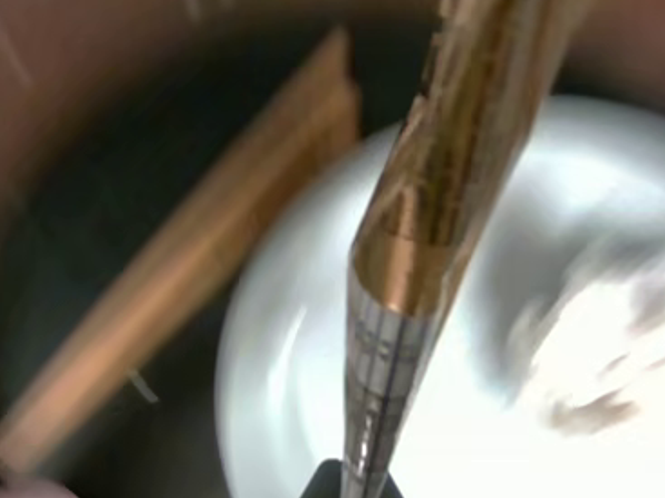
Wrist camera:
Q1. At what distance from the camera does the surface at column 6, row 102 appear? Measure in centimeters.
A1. 24.7 cm

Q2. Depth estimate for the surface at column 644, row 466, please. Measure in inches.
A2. 6.1 in

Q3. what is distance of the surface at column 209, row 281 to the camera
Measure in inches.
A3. 8.3 in

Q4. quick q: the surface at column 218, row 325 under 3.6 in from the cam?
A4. no

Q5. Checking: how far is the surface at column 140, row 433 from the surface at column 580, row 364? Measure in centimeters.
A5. 16.4 cm

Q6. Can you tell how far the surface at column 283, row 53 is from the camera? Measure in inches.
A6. 7.7 in

